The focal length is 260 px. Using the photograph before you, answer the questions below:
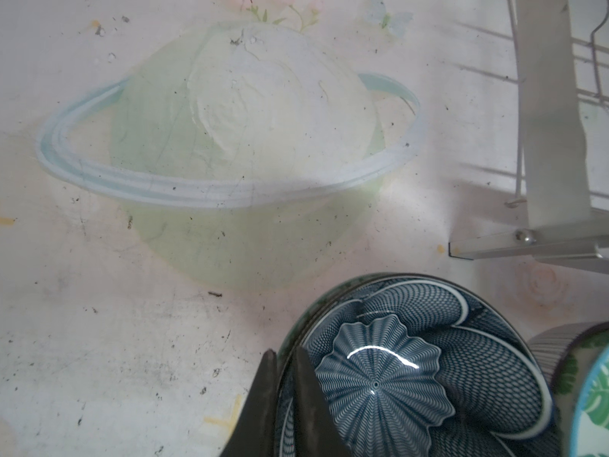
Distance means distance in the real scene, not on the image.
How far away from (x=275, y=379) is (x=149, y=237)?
0.128m

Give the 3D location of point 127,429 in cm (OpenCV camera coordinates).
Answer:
(-10.1, 10.7, 14.2)

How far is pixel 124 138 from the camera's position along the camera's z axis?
16.4 centimetres

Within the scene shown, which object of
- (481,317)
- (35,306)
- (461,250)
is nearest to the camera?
(481,317)

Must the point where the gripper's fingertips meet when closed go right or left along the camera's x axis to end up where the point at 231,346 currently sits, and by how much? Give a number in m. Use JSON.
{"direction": "left", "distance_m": 0.038}

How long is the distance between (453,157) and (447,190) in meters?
0.028

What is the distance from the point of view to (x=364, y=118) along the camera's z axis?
20.3cm

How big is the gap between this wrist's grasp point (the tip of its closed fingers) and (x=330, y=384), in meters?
0.036

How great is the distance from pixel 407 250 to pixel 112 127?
0.728ft

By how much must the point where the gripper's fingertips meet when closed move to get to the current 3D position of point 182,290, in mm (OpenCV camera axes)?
(-70, -11, 63)

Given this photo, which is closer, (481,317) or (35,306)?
(481,317)

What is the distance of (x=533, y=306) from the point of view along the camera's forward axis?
207 millimetres

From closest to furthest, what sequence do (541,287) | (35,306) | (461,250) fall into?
1. (35,306)
2. (461,250)
3. (541,287)

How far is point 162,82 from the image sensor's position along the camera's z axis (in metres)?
0.175

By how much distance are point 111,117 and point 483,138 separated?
11.28 inches

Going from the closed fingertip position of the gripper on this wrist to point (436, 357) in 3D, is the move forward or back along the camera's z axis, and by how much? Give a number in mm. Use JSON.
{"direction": "forward", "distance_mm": 36}

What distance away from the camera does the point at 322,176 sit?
18.9cm

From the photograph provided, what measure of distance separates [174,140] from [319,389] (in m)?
0.168

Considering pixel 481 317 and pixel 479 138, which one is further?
pixel 479 138

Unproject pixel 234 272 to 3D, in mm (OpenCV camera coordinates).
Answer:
(-47, 26, 166)

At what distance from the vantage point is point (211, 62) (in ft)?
0.608

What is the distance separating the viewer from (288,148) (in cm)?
18.7

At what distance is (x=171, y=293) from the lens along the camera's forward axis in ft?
0.514

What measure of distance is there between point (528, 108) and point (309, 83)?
0.147 meters

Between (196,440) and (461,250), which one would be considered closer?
(196,440)

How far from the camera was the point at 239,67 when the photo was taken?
0.189 m

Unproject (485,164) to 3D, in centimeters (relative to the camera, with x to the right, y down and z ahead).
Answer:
(14.6, -4.9, 21.8)
